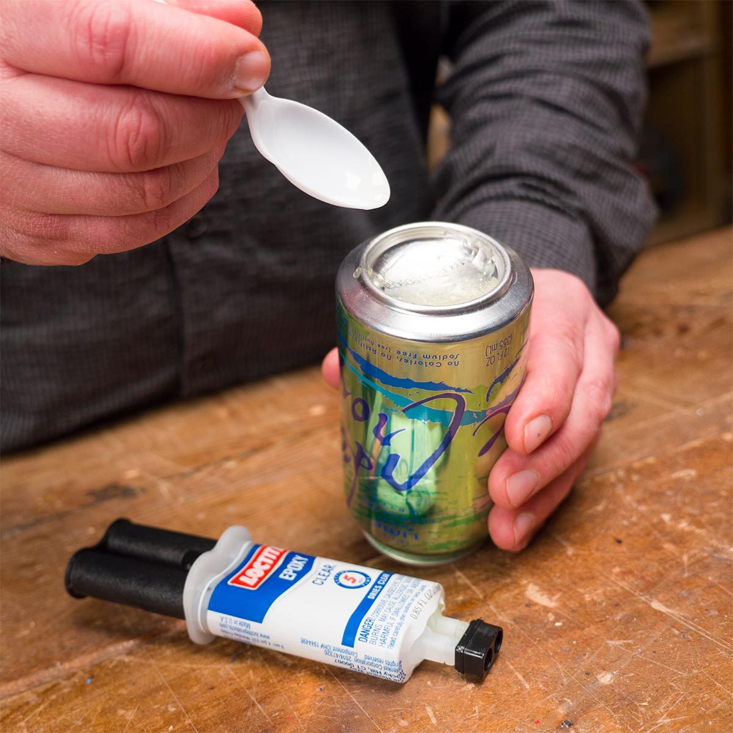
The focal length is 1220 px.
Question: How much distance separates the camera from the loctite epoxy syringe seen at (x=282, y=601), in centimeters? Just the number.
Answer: 38.2

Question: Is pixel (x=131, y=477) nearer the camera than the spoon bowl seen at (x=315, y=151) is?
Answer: nope

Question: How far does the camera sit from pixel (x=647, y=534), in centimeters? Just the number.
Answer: 43.0

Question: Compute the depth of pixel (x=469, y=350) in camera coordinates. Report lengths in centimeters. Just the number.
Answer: 36.6

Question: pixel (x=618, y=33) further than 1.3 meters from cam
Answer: nope

